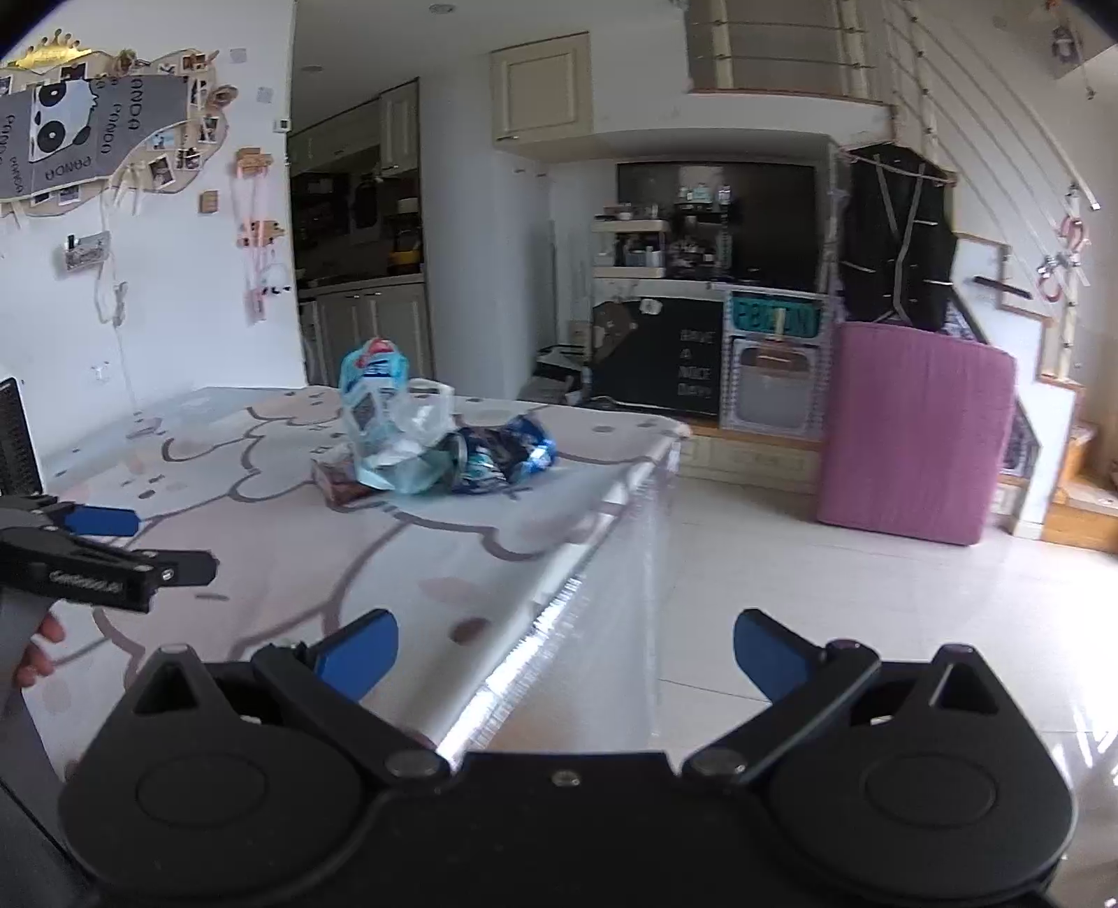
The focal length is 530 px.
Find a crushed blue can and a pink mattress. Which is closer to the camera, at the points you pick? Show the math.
Crushed blue can: pixel (498, 458), depth ≈ 48.8 cm
Pink mattress: pixel (917, 408), depth ≈ 152.3 cm
Compare the depths: 48.8 < 152.3
Closer to the camera: crushed blue can
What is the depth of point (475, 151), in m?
2.049
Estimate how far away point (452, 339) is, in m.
2.521
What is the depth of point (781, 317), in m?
1.812
